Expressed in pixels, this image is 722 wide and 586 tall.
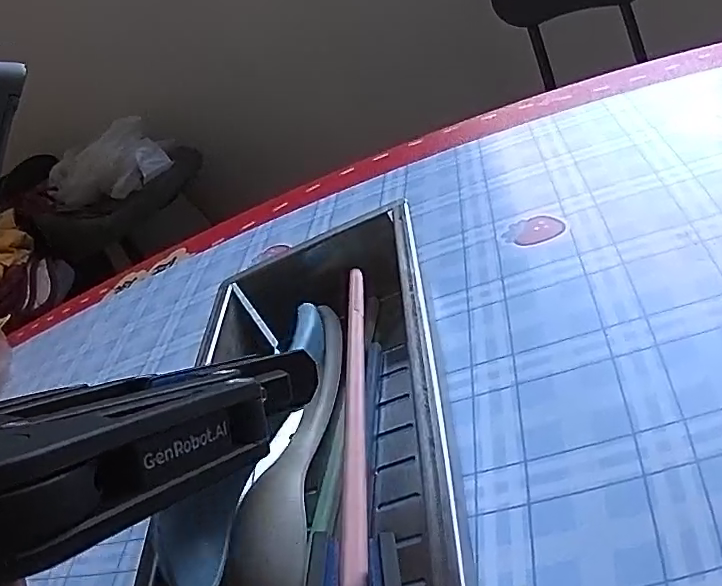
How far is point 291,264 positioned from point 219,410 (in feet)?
0.515

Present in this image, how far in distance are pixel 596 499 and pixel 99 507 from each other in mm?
129

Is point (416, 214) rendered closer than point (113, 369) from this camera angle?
Yes

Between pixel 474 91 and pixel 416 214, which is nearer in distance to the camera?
pixel 416 214

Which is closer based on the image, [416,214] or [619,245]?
[619,245]

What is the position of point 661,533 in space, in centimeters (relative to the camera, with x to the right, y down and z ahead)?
(8.0, 6.0, 13.8)

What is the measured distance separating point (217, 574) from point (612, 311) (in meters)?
0.162

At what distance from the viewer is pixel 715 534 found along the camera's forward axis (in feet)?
0.426

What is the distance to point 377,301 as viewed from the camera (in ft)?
0.936

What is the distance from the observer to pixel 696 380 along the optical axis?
0.172 m

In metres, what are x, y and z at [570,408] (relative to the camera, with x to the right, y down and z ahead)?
(0.068, 0.036, 0.188)

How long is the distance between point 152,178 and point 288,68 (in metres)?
0.336

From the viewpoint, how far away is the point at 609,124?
1.091 ft

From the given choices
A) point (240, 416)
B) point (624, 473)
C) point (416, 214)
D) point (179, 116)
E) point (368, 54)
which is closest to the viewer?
point (240, 416)

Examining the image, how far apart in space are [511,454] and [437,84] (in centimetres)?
102.6

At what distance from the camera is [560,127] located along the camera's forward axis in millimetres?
357

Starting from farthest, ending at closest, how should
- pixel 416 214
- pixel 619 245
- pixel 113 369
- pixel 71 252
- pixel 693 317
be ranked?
1. pixel 71 252
2. pixel 113 369
3. pixel 416 214
4. pixel 619 245
5. pixel 693 317

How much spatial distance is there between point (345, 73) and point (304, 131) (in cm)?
14.3

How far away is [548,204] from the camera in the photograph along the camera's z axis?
0.293 metres

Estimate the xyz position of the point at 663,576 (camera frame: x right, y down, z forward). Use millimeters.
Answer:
(77, 68, 129)

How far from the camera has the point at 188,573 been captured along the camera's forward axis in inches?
5.94

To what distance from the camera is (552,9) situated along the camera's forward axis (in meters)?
0.854

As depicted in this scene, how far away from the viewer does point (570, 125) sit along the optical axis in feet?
1.156
